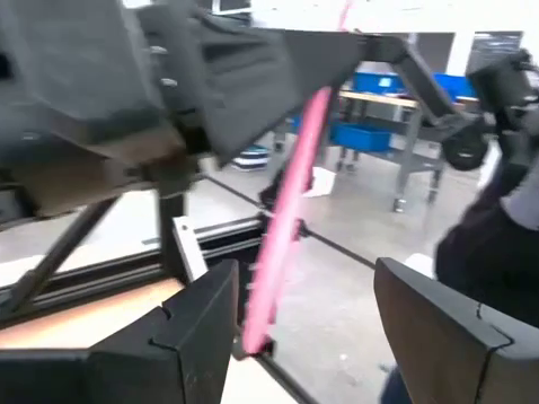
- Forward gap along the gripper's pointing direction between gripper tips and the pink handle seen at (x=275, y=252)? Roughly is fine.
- about 3 cm
